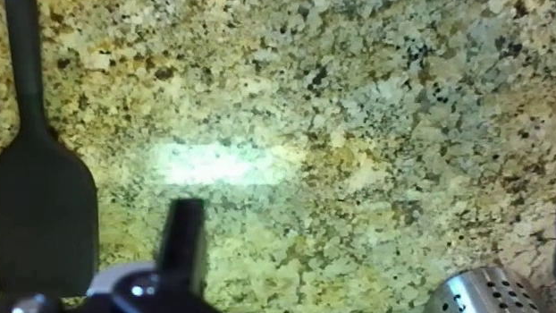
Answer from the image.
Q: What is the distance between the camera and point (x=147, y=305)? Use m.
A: 0.109 m
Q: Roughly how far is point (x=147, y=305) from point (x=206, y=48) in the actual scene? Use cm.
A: 42.7 cm
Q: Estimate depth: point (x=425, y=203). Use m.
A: 0.617 m
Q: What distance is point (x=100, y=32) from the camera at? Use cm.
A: 50.3 cm
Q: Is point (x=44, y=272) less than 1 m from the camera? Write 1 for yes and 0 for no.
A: 1
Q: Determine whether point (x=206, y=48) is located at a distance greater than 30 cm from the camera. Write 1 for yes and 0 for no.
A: 1
